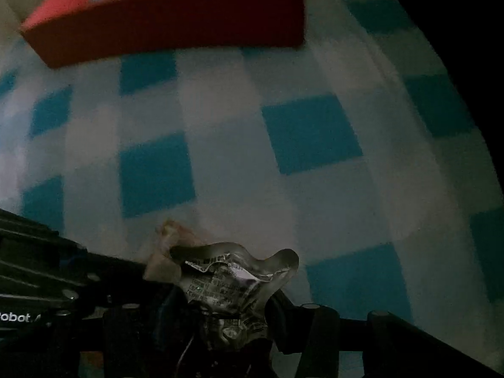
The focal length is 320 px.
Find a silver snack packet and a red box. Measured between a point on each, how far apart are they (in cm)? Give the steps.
Silver snack packet: at (232, 285), depth ≈ 11.9 cm
Red box: at (248, 11), depth ≈ 19.4 cm
Gap across the image ≈ 17.8 cm
Depth gap = 19.4 − 11.9 = 7.5 cm
Total distance = √(gap across the image² + depth gap²) = √(17.8² + 7.5²) = 19.3 cm
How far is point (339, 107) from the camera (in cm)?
19.1
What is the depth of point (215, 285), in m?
0.119
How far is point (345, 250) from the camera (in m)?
0.163
